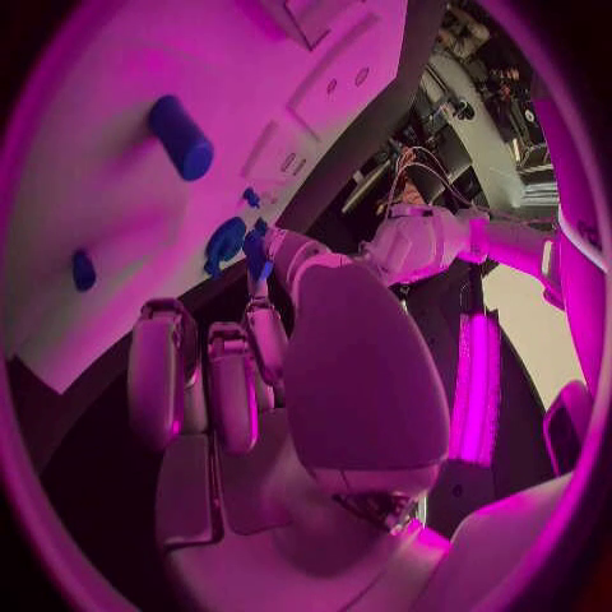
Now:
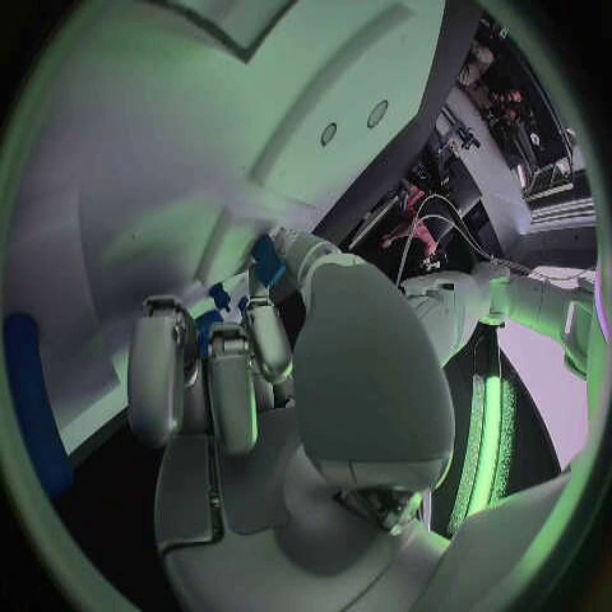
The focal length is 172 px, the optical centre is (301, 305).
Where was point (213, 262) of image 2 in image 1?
[258, 158]
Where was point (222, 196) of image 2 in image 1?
[272, 113]
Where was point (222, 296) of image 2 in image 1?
[253, 197]
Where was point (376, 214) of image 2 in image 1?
[369, 177]
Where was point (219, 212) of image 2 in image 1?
[268, 123]
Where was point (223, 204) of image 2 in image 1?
[271, 119]
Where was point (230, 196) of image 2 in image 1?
[275, 115]
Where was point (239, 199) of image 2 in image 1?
[279, 118]
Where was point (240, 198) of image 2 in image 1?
[280, 118]
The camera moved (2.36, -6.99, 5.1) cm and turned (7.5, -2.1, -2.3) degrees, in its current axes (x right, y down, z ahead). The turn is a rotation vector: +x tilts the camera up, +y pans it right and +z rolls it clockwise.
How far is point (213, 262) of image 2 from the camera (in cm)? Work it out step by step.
Same point in image 1: (258, 158)
Lens distortion: too large to triangulate
Depth by eye ~ 9.7 cm
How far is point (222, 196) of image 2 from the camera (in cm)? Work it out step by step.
Same point in image 1: (272, 113)
Lens distortion: too large to triangulate
Depth by eye ~ 7.2 cm
